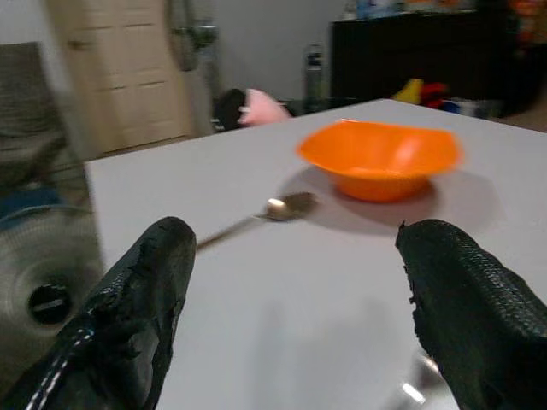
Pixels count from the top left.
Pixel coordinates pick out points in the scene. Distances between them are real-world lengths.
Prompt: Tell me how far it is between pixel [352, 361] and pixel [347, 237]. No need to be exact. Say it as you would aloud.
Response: one hundred forty-two millimetres

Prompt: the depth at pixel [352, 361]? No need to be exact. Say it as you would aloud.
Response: two hundred eighteen millimetres

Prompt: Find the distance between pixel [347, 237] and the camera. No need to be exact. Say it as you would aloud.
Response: three hundred forty-one millimetres

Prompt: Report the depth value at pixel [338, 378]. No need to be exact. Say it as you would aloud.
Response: two hundred eight millimetres

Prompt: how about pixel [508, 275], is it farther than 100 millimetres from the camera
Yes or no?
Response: no

